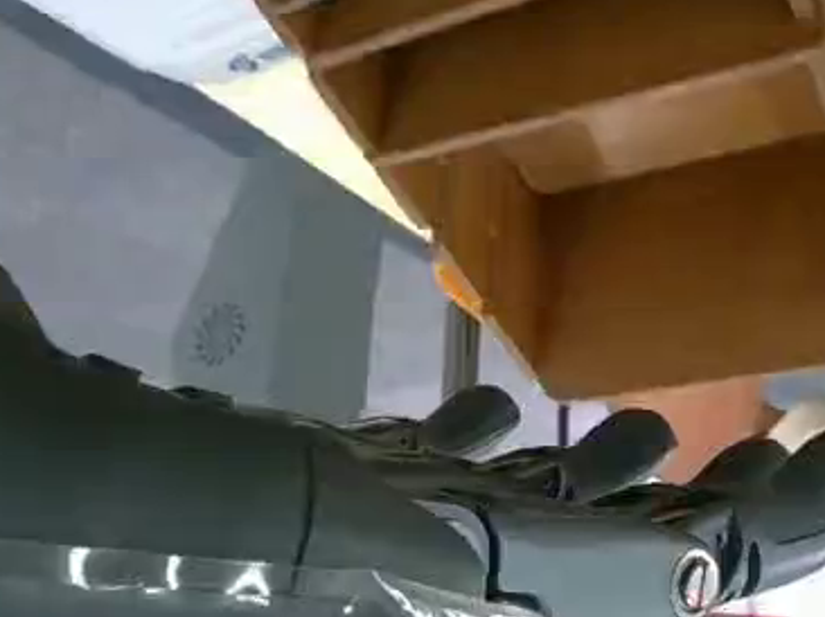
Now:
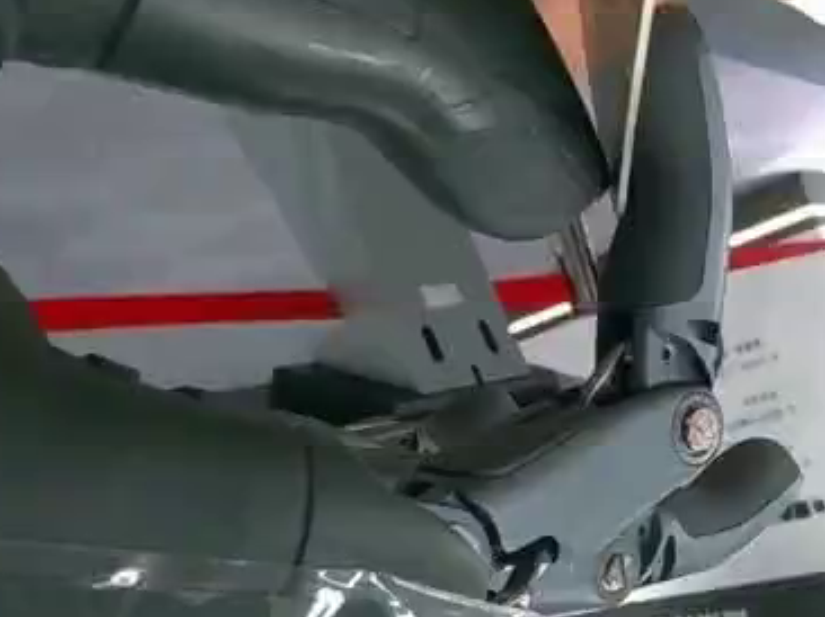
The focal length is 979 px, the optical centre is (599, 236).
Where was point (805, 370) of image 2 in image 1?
out of view
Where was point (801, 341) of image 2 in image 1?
out of view
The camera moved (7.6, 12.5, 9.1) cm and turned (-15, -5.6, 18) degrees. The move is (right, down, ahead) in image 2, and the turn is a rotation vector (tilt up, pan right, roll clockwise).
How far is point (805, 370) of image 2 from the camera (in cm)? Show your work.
In image 1: out of view, so can't triangulate
Estimated depth: about 613.7 cm
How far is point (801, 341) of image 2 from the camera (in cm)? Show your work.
In image 1: out of view, so can't triangulate
Estimated depth: about 615.8 cm
